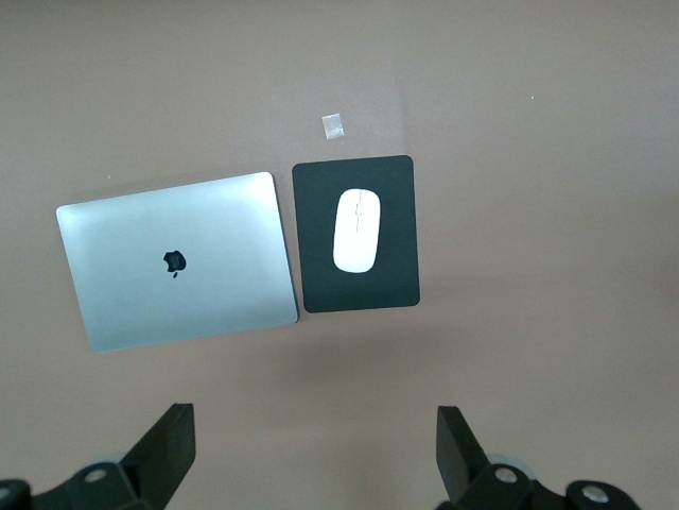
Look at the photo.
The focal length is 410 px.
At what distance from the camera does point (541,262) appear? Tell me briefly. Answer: The estimated depth of point (541,262) from the camera is 56.8 cm.
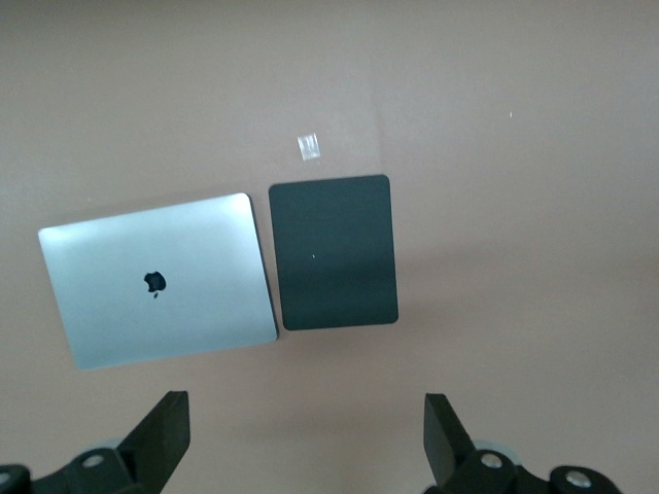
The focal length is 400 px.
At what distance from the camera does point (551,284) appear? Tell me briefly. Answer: The estimated depth of point (551,284) from the camera is 54.6 cm.
